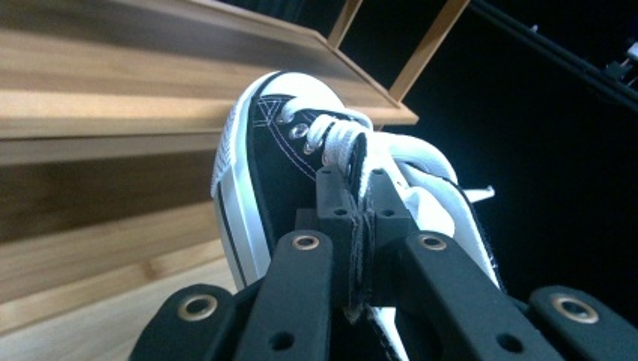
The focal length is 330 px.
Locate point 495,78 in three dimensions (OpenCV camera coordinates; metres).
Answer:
(0.573, -0.325, 1.040)

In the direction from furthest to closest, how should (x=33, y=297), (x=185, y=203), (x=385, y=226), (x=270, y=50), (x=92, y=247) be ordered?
(x=185, y=203) → (x=270, y=50) → (x=92, y=247) → (x=33, y=297) → (x=385, y=226)

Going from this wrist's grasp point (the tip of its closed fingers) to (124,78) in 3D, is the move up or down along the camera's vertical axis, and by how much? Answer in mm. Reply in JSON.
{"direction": "up", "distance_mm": 68}

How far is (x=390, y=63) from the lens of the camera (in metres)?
1.340

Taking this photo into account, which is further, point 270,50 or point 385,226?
point 270,50

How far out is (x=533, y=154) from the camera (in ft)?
3.181

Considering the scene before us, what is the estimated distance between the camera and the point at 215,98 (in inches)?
9.04

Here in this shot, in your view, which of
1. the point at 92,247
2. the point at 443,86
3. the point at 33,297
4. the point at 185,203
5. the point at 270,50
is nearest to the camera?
the point at 33,297

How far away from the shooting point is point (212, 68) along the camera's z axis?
0.862 feet

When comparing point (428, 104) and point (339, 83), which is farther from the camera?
point (428, 104)

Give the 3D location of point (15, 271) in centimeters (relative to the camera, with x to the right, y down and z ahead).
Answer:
(-24.0, 7.3, 25.7)

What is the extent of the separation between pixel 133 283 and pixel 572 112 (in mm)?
1100

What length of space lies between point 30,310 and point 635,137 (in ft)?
3.837

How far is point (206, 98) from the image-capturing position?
0.224 meters

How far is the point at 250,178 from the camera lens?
0.401 feet

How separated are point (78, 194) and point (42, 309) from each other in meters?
0.124

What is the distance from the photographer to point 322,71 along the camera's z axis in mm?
397

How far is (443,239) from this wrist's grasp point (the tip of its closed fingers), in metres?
0.043

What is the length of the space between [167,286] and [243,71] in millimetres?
213

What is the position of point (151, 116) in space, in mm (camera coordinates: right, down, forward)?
(-92, -35, 180)

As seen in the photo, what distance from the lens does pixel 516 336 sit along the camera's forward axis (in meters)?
0.048

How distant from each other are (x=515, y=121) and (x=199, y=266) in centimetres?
102.8

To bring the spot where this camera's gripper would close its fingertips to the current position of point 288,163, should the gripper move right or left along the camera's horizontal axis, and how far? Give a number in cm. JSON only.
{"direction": "left", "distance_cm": 2.3}

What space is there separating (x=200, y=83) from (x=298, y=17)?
147.0 cm

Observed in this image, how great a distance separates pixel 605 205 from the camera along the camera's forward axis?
0.855 metres

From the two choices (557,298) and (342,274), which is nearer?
(557,298)

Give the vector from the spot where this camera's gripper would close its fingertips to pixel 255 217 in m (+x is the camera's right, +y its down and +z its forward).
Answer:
(-0.032, 0.006, 0.001)
